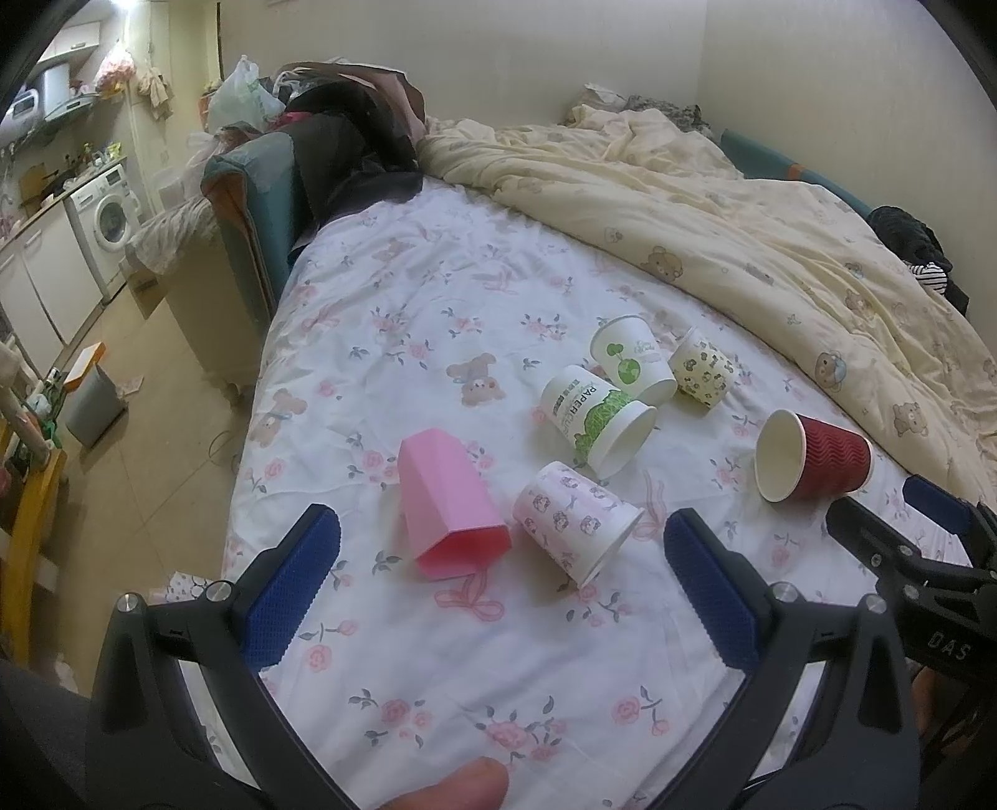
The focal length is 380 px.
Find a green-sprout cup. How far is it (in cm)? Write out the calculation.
Location: (633, 358)
Edges: (605, 322), (666, 401)
Size in the image = sqrt((666 - 605)^2 + (401 - 322)^2) = 100 px
Physical size: about 9.9 cm
Depth = focal length * physical size / size in the image = 380 * 9.9 / 100 = 37.6 cm
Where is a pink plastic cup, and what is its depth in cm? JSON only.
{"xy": [446, 501], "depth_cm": 22.8}
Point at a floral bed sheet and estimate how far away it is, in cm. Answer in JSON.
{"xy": [399, 324], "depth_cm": 42.2}
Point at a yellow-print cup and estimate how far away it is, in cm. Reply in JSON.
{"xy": [704, 370], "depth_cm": 35.1}
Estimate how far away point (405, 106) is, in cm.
90.7
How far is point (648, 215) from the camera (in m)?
0.53
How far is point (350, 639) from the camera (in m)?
0.20
